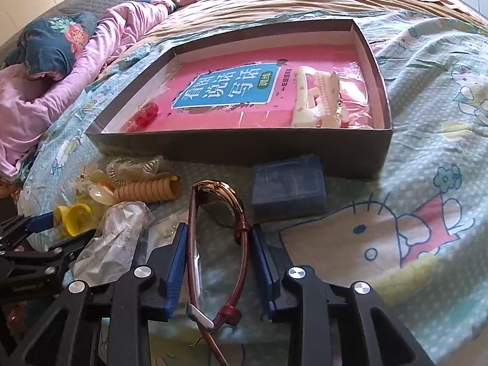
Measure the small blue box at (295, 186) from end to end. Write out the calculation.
Actual size ~ 4.0 cm
Endpoints: (251, 194), (324, 182)
Size in pixels = sqrt((324 - 251)**2 + (194 - 182)**2) = 74 px
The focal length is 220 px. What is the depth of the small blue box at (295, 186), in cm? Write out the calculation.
Depth = focal length * actual size / size in pixels = 220 * 4.0 / 74 = 11.9 cm
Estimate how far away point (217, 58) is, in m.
0.320
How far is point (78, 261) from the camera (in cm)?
12.3
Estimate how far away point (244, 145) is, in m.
0.141
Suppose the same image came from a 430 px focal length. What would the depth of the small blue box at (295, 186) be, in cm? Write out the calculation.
Depth = focal length * actual size / size in pixels = 430 * 4.0 / 74 = 23.2 cm
